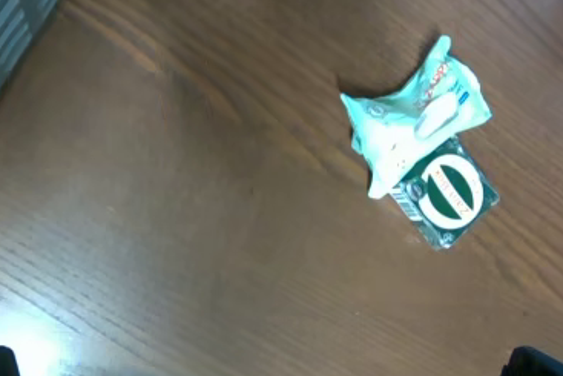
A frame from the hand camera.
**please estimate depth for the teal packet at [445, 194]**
It's roughly 37.5 cm from the lens.

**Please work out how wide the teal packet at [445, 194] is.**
Looks like 6.5 cm.

